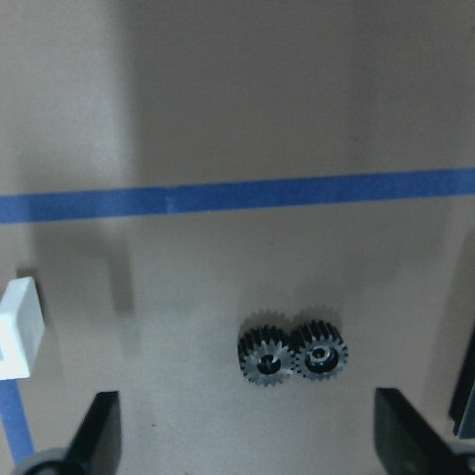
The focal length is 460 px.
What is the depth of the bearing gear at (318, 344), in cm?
17.8
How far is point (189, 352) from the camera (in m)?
0.18
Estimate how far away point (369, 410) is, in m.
0.20
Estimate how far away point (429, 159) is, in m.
0.16
